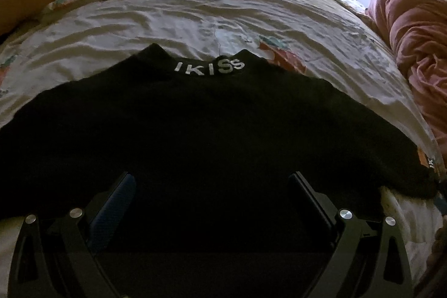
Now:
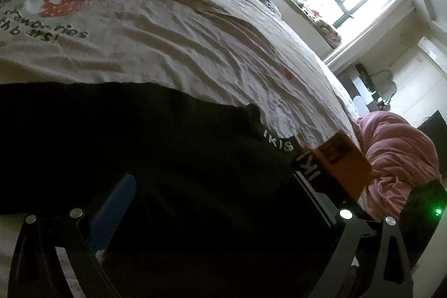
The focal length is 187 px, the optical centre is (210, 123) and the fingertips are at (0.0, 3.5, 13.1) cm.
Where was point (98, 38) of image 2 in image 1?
[16, 85]
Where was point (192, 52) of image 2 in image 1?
[89, 39]
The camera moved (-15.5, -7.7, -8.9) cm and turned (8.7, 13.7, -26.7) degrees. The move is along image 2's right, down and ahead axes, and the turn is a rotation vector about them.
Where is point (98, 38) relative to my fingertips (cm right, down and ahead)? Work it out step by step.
Same point in image 1: (16, 85)
Lens distortion: too large to triangulate
Depth by eye ≈ 21.5 cm
Right of the camera ≈ -16.1 cm
Down from the camera ≈ -12.3 cm
Offset = (right, down, depth) - fingertips = (-16.1, -12.3, 21.5) - (0.0, 3.5, 13.1) = (-16.1, -15.8, 8.4) cm
Between the fingers? no
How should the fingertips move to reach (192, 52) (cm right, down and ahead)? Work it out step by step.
Same point in image 1: (89, 39)
Lens distortion: too large to triangulate
Depth by eye ≈ 32.0 cm
Right of the camera ≈ -3.1 cm
Down from the camera ≈ -12.7 cm
Offset = (right, down, depth) - fingertips = (-3.1, -12.7, 32.0) - (0.0, 3.5, 13.1) = (-3.1, -16.2, 18.9) cm
Between the fingers? no
